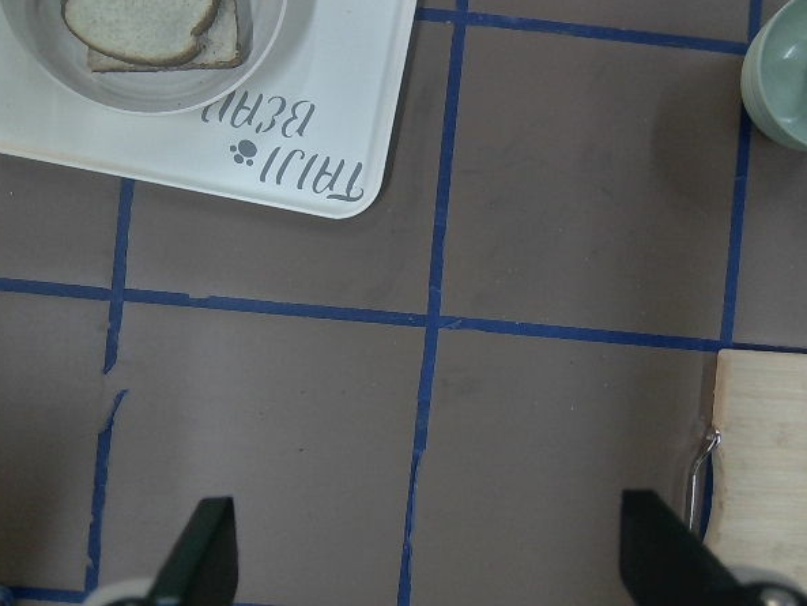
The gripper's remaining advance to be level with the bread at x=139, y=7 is 31.2 centimetres.
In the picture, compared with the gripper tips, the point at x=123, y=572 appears lower.
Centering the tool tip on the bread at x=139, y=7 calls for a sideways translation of 18.1 centimetres left.
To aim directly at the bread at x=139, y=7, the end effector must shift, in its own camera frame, up.
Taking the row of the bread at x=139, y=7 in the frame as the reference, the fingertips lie below it.
